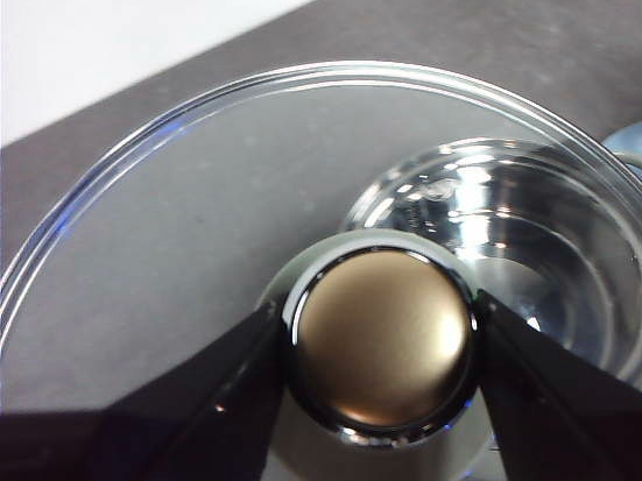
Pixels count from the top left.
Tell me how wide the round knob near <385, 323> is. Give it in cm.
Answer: 3.5cm
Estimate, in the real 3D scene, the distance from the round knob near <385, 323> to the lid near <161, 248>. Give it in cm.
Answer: 55.0cm
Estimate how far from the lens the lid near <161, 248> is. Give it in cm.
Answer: 59.9cm
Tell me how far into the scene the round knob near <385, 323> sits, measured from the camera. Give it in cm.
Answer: 10.8cm
